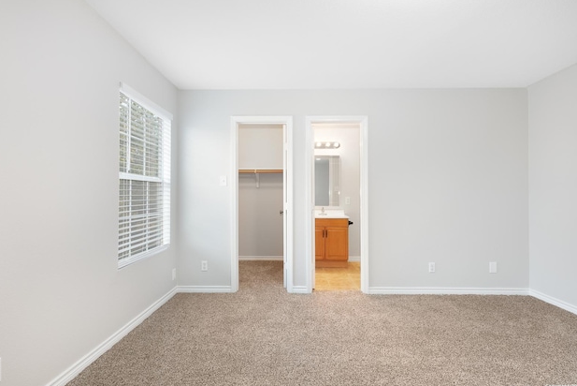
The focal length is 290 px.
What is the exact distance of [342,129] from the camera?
5197mm

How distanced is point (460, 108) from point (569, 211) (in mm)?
1523

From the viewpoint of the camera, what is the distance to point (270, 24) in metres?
2.18

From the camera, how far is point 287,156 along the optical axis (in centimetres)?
352

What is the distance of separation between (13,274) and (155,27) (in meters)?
1.89

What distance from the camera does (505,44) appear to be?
8.17ft

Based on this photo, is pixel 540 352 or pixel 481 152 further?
pixel 481 152

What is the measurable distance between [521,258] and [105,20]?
4.79 meters

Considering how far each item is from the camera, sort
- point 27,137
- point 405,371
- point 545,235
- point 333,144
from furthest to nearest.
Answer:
point 333,144, point 545,235, point 405,371, point 27,137

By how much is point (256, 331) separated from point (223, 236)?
51.7 inches

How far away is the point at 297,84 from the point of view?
3.37 metres

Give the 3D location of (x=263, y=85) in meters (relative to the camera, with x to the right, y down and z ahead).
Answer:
(-0.30, -1.26, 3.40)

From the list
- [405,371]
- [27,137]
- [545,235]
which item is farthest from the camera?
[545,235]

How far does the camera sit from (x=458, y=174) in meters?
3.47

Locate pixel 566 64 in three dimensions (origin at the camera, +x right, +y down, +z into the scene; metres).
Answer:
(2.71, -1.26, 2.87)

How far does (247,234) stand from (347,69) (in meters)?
3.30

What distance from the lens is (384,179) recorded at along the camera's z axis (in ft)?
11.5

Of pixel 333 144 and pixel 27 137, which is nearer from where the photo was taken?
pixel 27 137

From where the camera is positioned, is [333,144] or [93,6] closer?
[93,6]

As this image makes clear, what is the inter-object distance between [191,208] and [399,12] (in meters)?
2.85

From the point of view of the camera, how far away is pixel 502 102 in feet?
11.4

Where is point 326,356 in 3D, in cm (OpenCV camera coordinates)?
(28, 119, 210)

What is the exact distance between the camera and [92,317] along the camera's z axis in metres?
2.02
